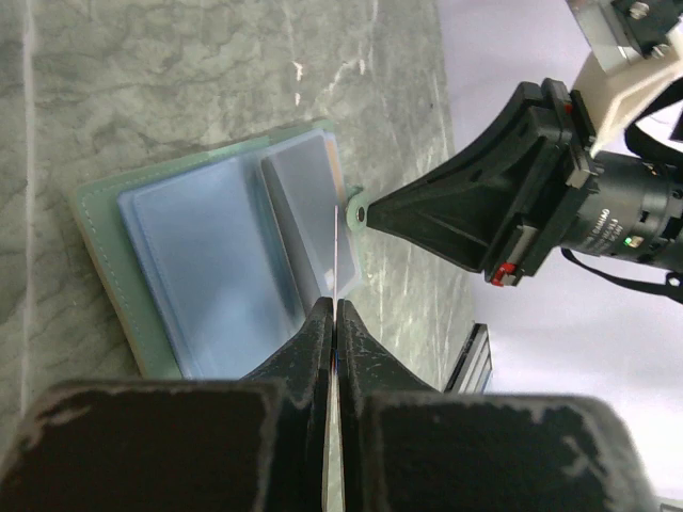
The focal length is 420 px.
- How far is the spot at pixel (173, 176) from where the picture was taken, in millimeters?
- 155 mm.
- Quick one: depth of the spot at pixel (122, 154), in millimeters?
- 143 mm.
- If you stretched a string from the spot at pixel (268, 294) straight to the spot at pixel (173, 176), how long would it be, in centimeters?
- 6.9 cm.
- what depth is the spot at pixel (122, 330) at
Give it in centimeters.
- 14.3 cm.
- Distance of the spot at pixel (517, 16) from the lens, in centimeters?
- 43.2 cm.
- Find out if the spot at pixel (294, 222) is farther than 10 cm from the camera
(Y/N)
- Y.
